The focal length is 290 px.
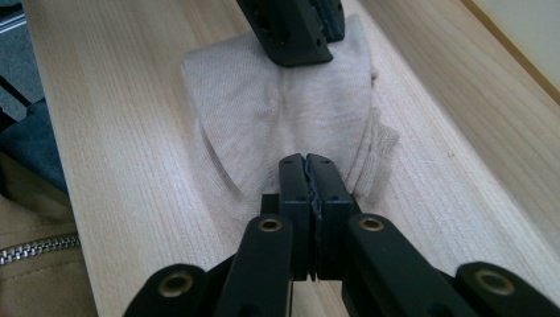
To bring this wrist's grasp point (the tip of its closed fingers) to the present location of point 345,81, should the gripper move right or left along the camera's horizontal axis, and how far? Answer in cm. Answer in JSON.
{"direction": "right", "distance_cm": 1.8}

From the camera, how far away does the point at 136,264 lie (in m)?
0.120

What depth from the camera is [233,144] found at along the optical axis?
122 mm

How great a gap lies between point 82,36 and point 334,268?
0.181 meters

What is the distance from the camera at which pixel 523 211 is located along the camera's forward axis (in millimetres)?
114

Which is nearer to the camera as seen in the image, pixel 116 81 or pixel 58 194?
pixel 116 81

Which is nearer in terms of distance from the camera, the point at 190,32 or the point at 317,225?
the point at 317,225

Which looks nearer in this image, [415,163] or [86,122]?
[415,163]

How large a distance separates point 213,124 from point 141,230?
0.181 feet

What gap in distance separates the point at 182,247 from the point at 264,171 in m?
0.049

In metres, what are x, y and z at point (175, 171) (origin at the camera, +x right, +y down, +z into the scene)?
(-0.048, 0.006, 0.131)

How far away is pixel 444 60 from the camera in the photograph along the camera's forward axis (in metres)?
0.136

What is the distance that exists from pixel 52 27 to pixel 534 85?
25.2 centimetres

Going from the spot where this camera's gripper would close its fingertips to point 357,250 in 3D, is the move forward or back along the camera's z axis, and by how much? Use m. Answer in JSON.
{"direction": "back", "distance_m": 0.055}

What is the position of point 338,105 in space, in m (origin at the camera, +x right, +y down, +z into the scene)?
(0.023, -0.020, 0.110)

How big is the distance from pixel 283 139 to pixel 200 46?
0.251 feet

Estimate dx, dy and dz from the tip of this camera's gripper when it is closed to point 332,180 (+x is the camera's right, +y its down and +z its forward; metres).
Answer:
(0.005, -0.001, -0.038)

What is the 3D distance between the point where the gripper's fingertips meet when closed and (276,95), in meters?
0.038

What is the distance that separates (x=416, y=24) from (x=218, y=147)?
0.380ft

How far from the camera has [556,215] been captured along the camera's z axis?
112 millimetres

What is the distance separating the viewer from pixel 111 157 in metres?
0.136

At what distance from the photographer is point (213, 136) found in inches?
4.93

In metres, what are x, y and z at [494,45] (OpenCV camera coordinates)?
(0.103, -0.054, 0.136)

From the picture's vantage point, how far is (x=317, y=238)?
2.66 inches

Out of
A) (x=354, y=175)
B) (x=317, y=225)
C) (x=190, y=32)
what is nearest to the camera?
(x=317, y=225)

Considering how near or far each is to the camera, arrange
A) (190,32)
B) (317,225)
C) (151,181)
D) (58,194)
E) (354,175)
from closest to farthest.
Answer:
(317,225) < (354,175) < (151,181) < (190,32) < (58,194)

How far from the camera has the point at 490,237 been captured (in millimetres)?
112
